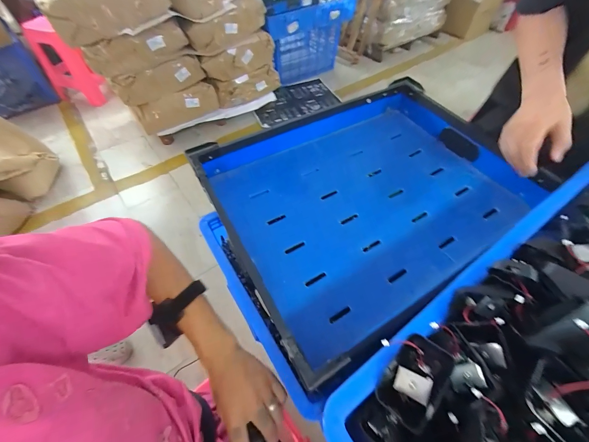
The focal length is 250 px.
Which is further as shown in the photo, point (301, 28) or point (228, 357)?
point (301, 28)

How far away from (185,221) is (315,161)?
3.416 feet

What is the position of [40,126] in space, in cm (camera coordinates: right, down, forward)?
(-186.7, -69.4, 187.0)

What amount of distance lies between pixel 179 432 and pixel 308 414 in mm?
179

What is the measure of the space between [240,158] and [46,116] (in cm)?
234.6

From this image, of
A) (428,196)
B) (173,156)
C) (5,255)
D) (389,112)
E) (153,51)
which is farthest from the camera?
(173,156)

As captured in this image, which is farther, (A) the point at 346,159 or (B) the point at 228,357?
(A) the point at 346,159

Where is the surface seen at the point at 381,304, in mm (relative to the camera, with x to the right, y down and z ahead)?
(152, 145, 443)

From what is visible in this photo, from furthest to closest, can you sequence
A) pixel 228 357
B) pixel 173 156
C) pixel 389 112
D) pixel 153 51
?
1. pixel 173 156
2. pixel 153 51
3. pixel 389 112
4. pixel 228 357

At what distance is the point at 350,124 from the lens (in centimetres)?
69.4

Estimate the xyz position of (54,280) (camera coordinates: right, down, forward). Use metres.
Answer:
(-0.202, 0.050, 0.214)

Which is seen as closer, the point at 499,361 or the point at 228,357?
the point at 499,361

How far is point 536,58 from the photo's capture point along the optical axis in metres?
0.449

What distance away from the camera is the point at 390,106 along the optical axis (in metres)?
0.712

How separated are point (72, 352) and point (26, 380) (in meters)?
0.088

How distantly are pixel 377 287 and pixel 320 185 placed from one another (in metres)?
0.254

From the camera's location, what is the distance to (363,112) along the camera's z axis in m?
0.685

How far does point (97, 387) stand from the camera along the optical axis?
249 millimetres

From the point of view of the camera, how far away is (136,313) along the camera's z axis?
0.346 metres

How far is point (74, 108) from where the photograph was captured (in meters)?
2.053

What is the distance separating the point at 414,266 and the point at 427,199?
0.592ft

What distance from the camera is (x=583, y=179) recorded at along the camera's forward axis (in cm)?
39.8

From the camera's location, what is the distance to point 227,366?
0.353 m
